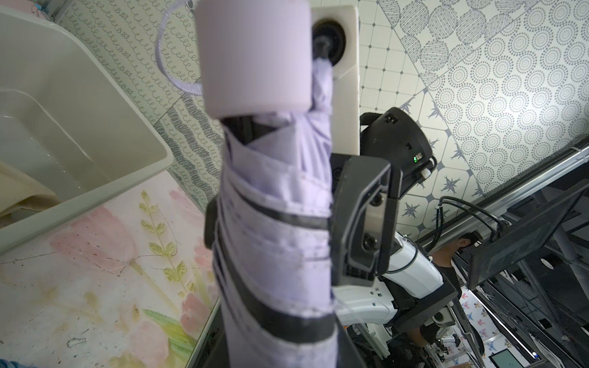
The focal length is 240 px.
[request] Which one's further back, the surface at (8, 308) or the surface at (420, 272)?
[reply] Farther: the surface at (420, 272)
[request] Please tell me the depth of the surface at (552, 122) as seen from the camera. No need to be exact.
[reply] About 0.59m from the camera.
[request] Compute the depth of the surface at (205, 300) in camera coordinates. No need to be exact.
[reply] It's roughly 0.44m from the lens.
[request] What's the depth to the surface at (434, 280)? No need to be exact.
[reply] Around 0.40m.
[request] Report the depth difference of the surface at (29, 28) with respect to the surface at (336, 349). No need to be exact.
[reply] by 0.20m
